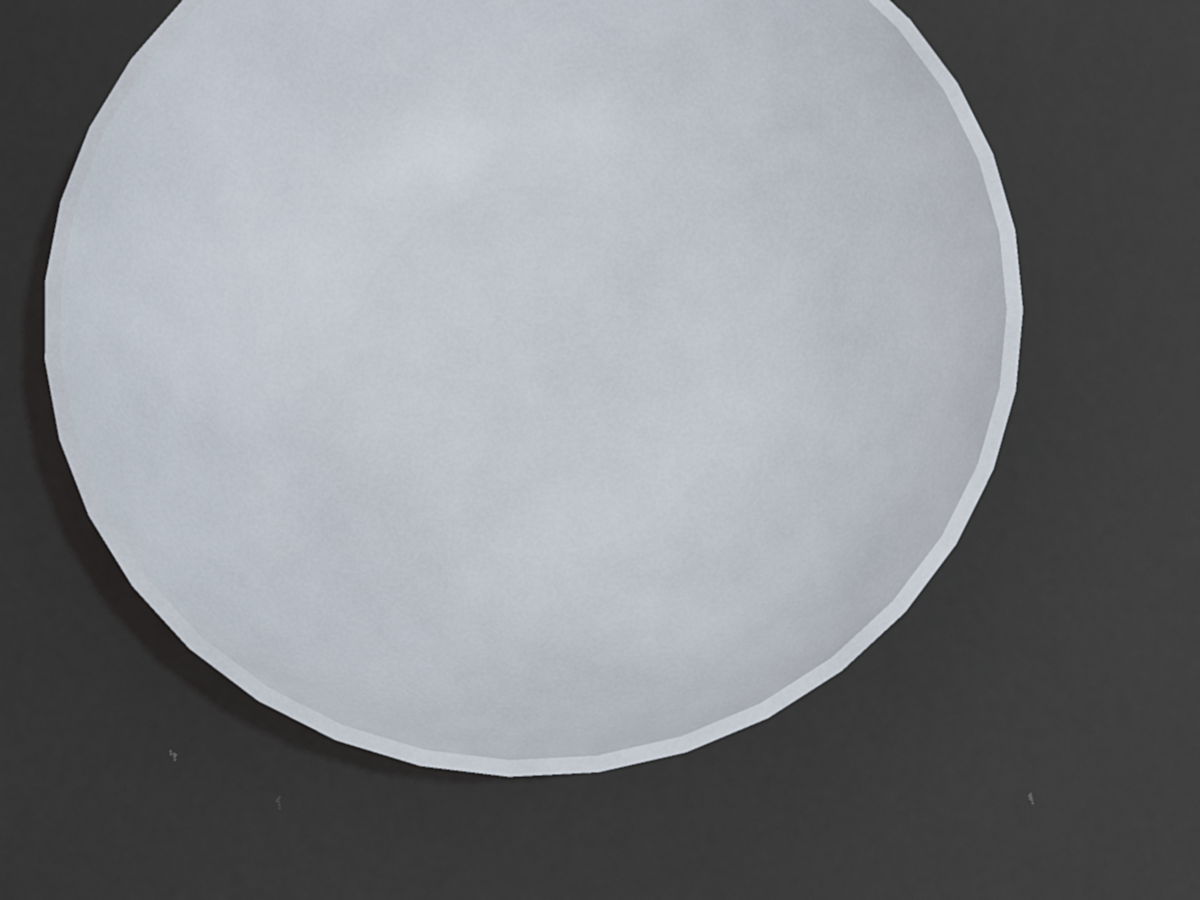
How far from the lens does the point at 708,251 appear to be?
0.632 meters

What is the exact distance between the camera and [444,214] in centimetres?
63.6

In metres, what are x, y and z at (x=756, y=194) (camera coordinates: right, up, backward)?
(0.032, 0.052, -0.631)

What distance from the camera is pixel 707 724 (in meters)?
0.561

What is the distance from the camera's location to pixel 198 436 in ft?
1.993

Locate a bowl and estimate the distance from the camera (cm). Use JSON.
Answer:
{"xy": [532, 357], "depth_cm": 62.6}

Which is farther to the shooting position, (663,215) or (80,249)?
(663,215)

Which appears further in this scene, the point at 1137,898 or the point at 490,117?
the point at 490,117

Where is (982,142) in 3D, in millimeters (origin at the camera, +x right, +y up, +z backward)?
(74, 60, -594)

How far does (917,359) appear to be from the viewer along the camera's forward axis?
23.79 inches

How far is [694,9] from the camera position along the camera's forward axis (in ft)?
2.055

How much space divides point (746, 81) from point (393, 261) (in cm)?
8.1

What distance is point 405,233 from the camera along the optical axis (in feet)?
2.083

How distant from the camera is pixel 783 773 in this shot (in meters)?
0.603

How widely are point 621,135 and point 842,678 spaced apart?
123 mm

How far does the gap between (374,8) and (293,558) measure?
4.51 inches

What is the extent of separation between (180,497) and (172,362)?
3.0 centimetres
